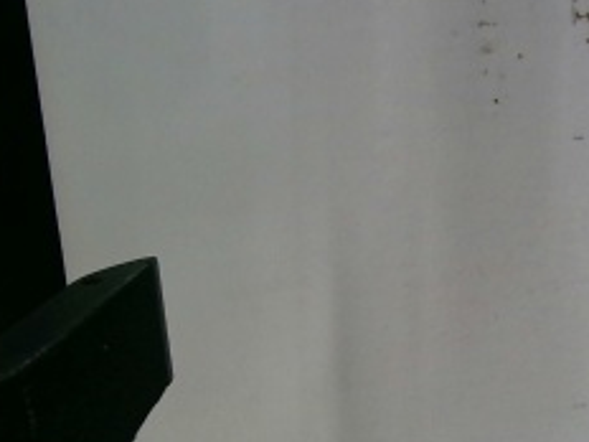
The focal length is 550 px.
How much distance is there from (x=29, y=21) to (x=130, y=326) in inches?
7.59

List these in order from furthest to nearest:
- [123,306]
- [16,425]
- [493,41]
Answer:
[493,41]
[123,306]
[16,425]

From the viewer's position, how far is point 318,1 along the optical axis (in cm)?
23.2

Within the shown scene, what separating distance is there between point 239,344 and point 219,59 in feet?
0.39

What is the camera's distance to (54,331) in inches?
2.93

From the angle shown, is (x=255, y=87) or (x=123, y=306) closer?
(x=123, y=306)

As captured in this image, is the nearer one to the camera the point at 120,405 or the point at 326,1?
the point at 120,405

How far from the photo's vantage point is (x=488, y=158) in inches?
9.21

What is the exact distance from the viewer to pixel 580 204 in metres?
0.23

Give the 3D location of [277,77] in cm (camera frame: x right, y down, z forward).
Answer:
(-0.6, -5.9, 23.5)

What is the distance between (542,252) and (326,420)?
12.4 cm

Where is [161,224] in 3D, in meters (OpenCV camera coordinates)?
(-0.054, 0.002, 0.242)

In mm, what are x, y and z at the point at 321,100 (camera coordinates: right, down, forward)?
(12, -50, 235)

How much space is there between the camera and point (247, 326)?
9.60 inches

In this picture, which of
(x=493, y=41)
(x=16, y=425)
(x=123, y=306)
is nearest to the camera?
(x=16, y=425)

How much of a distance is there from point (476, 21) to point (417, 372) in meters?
0.16

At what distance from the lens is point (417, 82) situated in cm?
23.2

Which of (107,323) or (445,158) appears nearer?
(107,323)

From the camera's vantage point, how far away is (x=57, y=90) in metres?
0.24

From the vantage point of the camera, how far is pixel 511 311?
239 mm

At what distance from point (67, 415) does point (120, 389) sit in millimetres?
12

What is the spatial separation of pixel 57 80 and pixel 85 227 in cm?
6.0

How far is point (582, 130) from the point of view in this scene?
0.23m
